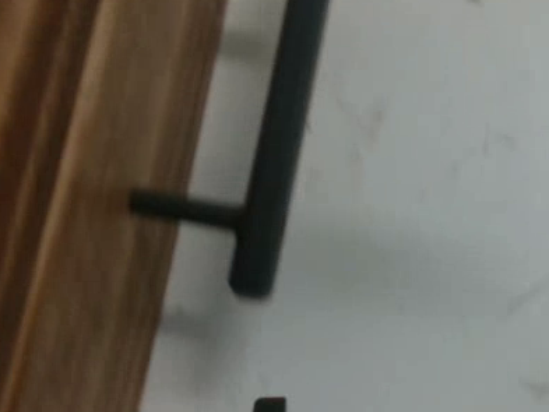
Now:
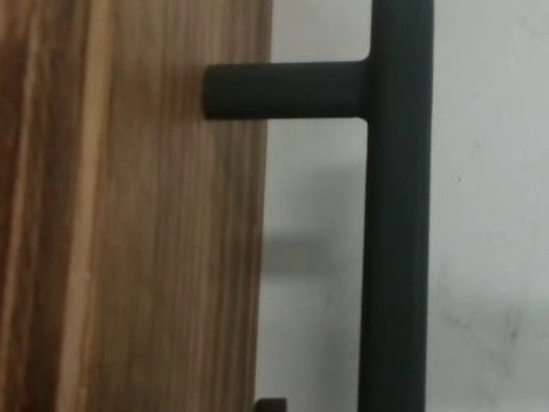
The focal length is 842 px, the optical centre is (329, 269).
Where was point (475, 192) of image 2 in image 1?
[368, 24]
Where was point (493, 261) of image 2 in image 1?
[372, 69]
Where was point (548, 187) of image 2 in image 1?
[416, 28]
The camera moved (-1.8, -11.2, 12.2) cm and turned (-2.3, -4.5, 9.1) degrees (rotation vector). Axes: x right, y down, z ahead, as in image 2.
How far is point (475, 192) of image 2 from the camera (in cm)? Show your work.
Same point in image 1: (368, 24)
Lens distortion: small
Corrected for the turn = (368, 24) rotated by (2.3, 4.5, -9.1) degrees = (393, -23)
Disparity in y = -23 - 192 = -215 px
Pixels from centre = -23 - 269 = -292 px
Depth = (focal length · move down - pixels from centre · move ahead) / disparity = (842 · (-11.2) - (-292) · 12.2) / (-215) = (-9430.4 - (-3562.4)) / (-215) = -5868 / (-215) = 27.3 cm
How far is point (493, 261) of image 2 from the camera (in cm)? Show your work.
Same point in image 1: (372, 69)
Lens distortion: small
Corrected for the turn = (372, 69) rotated by (2.3, 4.5, -9.1) degrees = (404, 22)
Disparity in y = 22 - 261 = -239 px
Pixels from centre = 22 - 269 = -247 px
Depth = (focal length · move down - pixels from centre · move ahead) / disparity = (842 · (-11.2) - (-247) · 12.2) / (-239) = (-9430.4 - (-3013.4)) / (-239) = -6417 / (-239) = 26.8 cm
